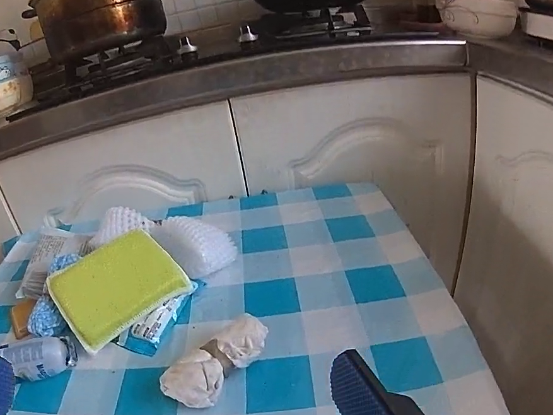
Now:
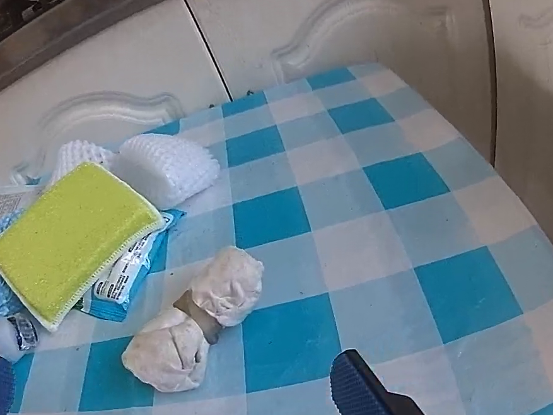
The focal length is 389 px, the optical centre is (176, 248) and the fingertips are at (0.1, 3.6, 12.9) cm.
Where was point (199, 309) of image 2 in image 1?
[221, 353]
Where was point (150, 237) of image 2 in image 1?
[179, 297]
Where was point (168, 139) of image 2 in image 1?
[203, 224]
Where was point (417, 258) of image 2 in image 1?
[374, 339]
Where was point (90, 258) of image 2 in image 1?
[135, 305]
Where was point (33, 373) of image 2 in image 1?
[71, 385]
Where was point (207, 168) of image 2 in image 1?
[229, 252]
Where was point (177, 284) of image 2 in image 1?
[200, 335]
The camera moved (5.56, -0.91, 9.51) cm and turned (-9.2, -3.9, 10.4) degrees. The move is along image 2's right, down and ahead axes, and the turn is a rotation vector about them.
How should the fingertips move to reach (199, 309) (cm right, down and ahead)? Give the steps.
In image 1: (221, 353)
Lens distortion: small
With the camera's turn undone = (221, 353) rotated by (9.2, 3.9, -10.4) degrees = (259, 277)
Shift in x = 259 - 199 = 60 px
Pixels from centre = 259 - 176 = 83 px
Depth = (focal length * move right - pixels from centre * move ahead) / shift = (389 * 5.56 - 83 * 9.51) / 60 = (2162.84 - 789.33) / 60 = 1373.51 / 60 = 22.9 cm
Right of the camera = (x - centre x) * depth / focal length = (199 - 176) * 22.9 / 389 = 1.4 cm
Down from the camera = (y - centre y) * depth / focal length = (309 - 248) * 22.9 / 389 = 3.6 cm
From the fingertips = (right, down, depth) - fingertips = (1.4, 3.6, 22.9) - (0.1, 3.6, 12.9) = (1.3, 0.0, 10.0) cm
Between the fingers? no
